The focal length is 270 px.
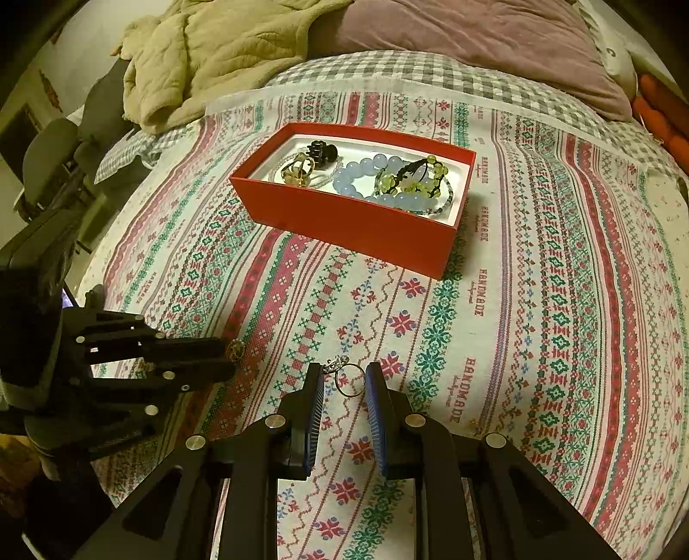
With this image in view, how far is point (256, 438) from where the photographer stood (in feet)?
0.229

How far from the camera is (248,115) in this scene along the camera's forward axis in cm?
34.4

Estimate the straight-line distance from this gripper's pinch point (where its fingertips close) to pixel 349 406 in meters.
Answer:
0.039

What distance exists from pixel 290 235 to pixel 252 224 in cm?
5.0

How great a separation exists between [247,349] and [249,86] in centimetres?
46.2

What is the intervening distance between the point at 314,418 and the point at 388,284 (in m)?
0.119

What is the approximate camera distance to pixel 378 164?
18.6 centimetres

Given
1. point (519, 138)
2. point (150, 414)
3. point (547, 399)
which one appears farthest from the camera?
point (519, 138)

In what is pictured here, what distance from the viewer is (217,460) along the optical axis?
2.47 inches

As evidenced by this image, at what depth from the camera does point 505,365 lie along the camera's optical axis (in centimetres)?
14.4

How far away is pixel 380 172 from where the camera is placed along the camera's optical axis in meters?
0.189

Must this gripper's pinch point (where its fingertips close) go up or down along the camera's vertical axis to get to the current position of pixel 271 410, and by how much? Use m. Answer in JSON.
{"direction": "down", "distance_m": 0.033}

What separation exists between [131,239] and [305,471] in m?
0.404

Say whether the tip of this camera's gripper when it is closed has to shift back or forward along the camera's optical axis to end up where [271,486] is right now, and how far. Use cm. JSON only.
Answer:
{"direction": "back", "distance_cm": 7.4}

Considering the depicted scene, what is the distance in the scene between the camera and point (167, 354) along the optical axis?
0.482 feet

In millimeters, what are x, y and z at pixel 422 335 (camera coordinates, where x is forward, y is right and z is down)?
(164, 49, 21)

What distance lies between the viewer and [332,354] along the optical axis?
17.1cm

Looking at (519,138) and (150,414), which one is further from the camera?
(519,138)

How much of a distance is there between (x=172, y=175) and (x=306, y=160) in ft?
1.060

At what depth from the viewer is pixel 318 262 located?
0.200 meters

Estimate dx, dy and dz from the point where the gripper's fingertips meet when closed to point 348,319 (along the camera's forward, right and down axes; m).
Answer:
(0.050, 0.001, -0.025)

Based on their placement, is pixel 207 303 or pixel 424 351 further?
pixel 207 303

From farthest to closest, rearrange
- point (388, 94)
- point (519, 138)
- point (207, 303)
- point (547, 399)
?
point (388, 94) > point (519, 138) > point (207, 303) > point (547, 399)

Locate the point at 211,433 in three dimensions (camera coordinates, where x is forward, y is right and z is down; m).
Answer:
(0.156, -0.095, 0.093)

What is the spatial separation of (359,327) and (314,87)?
0.374 m

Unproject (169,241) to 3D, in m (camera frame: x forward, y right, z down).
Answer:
(0.252, -0.203, -0.070)

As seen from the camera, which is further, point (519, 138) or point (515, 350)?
point (519, 138)
